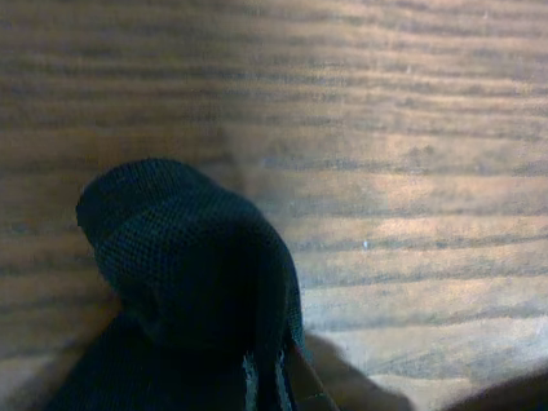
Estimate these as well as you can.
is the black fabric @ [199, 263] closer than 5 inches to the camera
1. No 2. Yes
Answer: 2.
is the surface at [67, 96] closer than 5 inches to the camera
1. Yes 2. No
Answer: 1.
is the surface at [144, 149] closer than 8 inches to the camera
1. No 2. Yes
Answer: 2.
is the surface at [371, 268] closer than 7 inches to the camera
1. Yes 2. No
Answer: 1.
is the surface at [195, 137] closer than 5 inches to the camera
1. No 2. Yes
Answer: 2.
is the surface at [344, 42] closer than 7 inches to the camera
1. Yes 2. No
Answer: 1.
